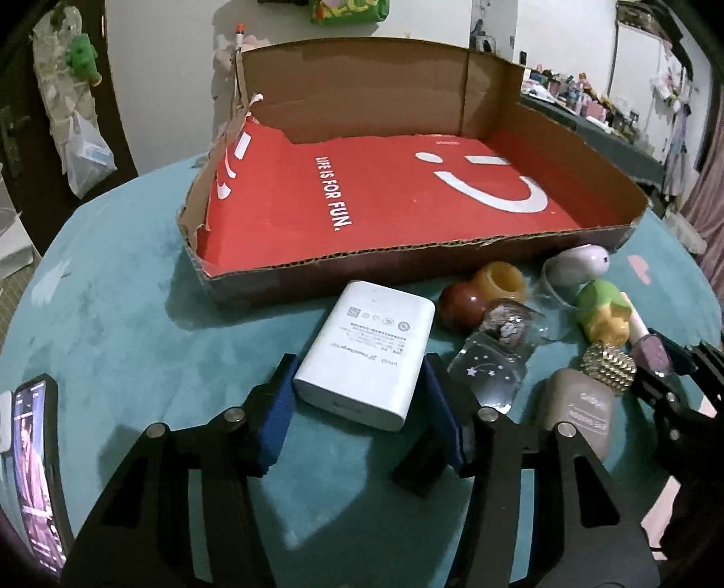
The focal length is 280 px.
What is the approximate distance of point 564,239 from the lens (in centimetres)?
14.1

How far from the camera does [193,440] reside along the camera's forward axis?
0.211ft

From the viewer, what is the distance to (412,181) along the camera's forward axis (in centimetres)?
24.0

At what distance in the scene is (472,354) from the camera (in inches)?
4.40

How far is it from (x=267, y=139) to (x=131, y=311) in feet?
0.724

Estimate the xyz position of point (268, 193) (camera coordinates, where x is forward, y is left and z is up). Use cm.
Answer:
(20.1, 7.1, 7.4)

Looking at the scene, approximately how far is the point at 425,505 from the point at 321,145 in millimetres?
351

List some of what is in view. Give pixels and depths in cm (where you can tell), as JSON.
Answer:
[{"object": "white power bank", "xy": [371, 358], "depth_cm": 10.5}, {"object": "teal tabletop", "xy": [113, 317]}, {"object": "open cardboard box", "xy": [398, 204], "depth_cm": 21.3}]

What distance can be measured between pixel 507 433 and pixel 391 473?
55 millimetres

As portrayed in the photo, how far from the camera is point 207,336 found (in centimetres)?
13.6

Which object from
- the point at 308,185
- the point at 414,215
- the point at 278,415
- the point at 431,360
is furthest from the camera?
the point at 308,185

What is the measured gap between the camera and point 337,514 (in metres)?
0.083

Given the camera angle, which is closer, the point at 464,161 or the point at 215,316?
the point at 215,316

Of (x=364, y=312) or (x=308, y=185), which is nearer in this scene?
(x=364, y=312)

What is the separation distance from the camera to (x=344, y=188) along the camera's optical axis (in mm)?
231

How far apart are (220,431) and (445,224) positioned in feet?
0.617

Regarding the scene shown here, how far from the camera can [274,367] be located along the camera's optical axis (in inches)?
4.99

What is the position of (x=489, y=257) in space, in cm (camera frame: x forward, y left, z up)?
(14.3, -7.2, 1.8)
